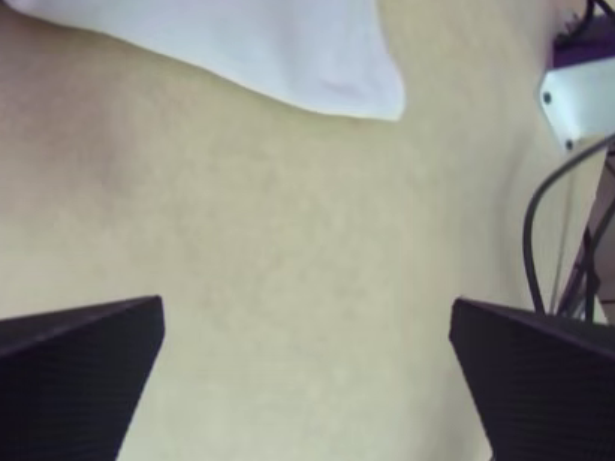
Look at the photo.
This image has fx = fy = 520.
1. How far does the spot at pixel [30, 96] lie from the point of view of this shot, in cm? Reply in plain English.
By my estimate, the spot at pixel [30, 96] is 12.8 centimetres from the camera.
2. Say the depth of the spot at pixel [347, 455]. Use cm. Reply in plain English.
The distance from the camera to the spot at pixel [347, 455] is 20.2 centimetres.
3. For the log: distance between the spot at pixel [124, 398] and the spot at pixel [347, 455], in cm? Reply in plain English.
A string stretched from the spot at pixel [124, 398] to the spot at pixel [347, 455] would measure 13.8 centimetres.
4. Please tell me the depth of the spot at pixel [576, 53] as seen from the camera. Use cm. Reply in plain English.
Relative to the camera, the spot at pixel [576, 53] sits at a depth of 27.9 centimetres.
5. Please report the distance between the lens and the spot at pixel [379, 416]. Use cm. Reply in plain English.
Seen from the camera, the spot at pixel [379, 416] lies at a depth of 21.2 centimetres.
